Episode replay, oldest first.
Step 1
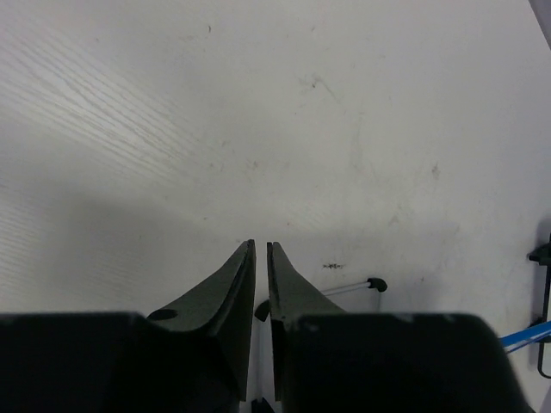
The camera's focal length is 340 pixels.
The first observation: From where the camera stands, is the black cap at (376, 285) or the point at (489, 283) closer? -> black cap at (376, 285)
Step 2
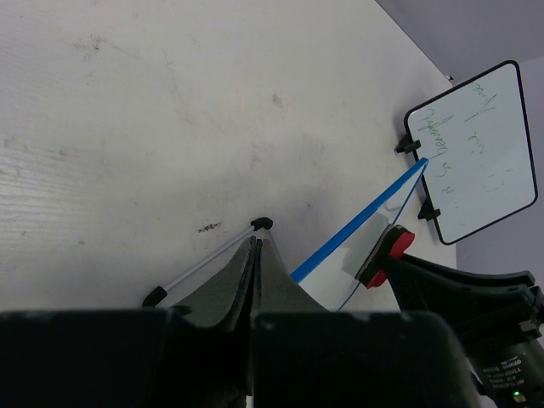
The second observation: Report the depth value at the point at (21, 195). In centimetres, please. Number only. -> 21.2
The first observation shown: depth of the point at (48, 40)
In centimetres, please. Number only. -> 19.2
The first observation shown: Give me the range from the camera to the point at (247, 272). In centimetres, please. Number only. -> 11.8
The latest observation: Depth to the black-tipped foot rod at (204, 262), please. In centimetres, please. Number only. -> 30.4
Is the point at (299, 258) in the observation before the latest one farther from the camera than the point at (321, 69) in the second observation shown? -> no
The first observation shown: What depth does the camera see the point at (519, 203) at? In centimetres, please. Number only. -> 49.9
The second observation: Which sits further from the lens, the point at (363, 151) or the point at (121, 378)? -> point at (363, 151)
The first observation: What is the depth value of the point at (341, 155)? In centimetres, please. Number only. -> 31.3
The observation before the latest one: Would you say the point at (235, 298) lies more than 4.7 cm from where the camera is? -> yes
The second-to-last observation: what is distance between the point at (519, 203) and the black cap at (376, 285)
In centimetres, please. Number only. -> 30.3
